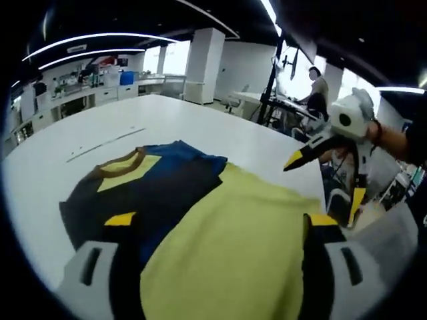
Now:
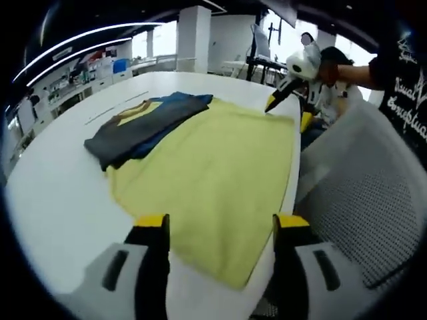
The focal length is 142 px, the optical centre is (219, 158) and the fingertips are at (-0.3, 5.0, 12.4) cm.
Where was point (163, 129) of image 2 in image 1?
[161, 222]
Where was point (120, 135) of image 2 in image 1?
[100, 214]
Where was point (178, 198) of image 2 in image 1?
out of view
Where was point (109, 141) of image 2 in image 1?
[85, 218]
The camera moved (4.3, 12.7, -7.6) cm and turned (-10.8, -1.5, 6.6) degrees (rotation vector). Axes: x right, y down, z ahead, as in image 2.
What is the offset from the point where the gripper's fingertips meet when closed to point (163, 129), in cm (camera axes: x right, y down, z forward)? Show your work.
Match in image 1: (161, 222)
Lens distortion: too large to triangulate
Depth by eye ≈ 26.6 cm
Right of the camera ≈ -11.3 cm
Down from the camera ≈ -5.9 cm
Offset = (right, down, depth) - fingertips = (-11.3, -5.9, 26.6) - (-0.3, 5.0, 12.4) = (-11.0, -10.9, 14.2) cm
If I closed now, would that point be between the fingertips? no
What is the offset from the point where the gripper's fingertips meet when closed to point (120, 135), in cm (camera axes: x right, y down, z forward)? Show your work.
Match in image 1: (100, 214)
Lens distortion: too large to triangulate
Depth by eye ≈ 24.5 cm
Right of the camera ≈ -21.3 cm
Down from the camera ≈ -4.9 cm
Offset = (right, down, depth) - fingertips = (-21.3, -4.9, 24.5) - (-0.3, 5.0, 12.4) = (-21.0, -9.9, 12.1) cm
If I closed now, would that point be between the fingertips? no
